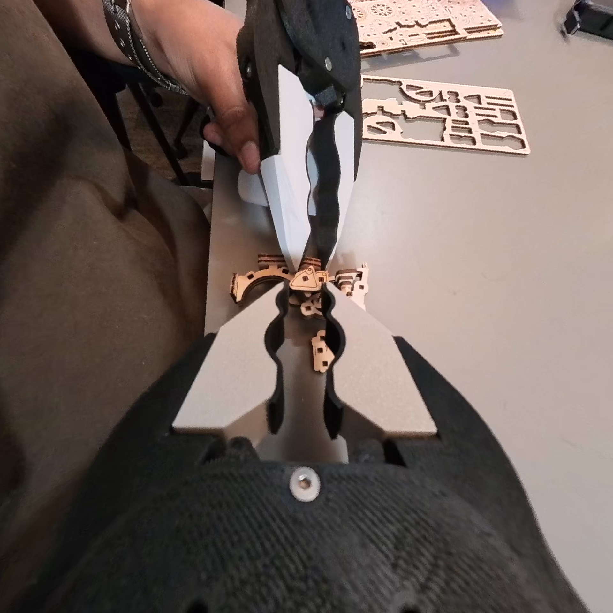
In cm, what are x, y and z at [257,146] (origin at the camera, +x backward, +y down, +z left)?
(-14.8, -9.3, 2.8)

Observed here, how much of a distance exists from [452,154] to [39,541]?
374mm

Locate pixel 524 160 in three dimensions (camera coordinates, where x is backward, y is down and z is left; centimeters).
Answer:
(-23.6, -13.4, -20.0)

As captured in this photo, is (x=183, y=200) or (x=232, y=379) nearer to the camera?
(x=232, y=379)

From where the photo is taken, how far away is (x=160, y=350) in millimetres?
157

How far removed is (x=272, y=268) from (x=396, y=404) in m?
0.121

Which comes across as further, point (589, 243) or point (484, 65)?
point (484, 65)

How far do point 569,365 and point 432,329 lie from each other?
0.092 meters

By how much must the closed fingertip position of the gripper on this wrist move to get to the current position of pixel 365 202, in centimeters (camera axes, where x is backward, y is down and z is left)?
(-6.0, -7.2, -4.8)

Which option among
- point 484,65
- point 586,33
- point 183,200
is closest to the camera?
point 183,200

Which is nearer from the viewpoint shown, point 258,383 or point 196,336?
point 258,383

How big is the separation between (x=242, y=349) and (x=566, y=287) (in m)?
0.242

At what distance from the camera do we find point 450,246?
0.201 metres

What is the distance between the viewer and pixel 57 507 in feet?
0.399

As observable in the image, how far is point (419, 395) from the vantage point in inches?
2.83

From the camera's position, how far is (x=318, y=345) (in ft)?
0.550

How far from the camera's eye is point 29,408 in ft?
0.382

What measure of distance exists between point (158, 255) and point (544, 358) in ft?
0.895

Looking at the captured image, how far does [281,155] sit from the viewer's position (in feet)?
0.431

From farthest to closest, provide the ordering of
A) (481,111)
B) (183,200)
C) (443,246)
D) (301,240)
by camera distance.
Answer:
1. (481,111)
2. (183,200)
3. (443,246)
4. (301,240)

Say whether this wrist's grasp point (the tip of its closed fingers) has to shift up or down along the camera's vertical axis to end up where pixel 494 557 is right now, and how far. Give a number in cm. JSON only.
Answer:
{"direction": "down", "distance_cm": 5.5}

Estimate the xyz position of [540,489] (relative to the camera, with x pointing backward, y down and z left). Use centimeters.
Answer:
(-14.6, 10.4, -13.3)

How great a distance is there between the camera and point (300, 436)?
0.151m

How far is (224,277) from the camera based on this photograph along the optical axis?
18.4 cm

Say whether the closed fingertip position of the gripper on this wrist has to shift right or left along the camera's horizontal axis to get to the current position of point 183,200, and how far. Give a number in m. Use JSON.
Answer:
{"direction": "left", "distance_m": 0.110}

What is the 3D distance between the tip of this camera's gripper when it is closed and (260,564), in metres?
0.125
